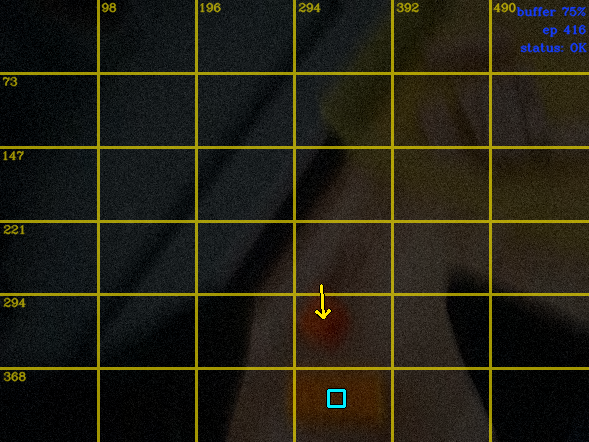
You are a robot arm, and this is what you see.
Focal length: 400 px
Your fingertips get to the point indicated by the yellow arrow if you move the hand 9 mm left, 100 mm down and 141 mm forward.
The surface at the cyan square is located 177 mm from the end effector's fingertips.
